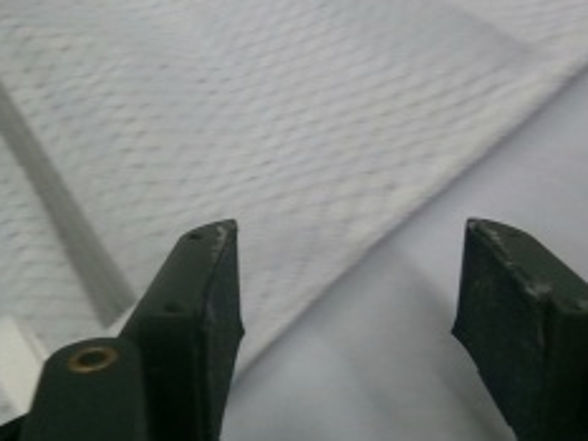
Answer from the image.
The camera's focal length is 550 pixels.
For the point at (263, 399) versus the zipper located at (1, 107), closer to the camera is the point at (263, 399).
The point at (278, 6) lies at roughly 18.9 cm from the camera.
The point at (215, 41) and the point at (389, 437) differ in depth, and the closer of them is the point at (389, 437).
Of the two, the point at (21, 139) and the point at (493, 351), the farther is the point at (21, 139).
